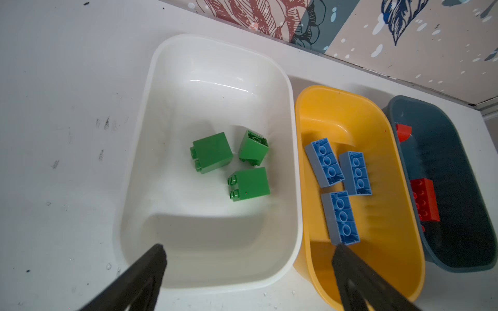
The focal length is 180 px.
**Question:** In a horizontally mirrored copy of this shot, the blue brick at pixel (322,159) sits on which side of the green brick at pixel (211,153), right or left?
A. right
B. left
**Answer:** B.

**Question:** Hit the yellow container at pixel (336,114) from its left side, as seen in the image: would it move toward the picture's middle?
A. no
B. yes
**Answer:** A.

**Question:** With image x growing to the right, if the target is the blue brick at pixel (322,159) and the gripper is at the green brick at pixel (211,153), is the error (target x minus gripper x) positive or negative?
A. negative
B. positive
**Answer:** B.

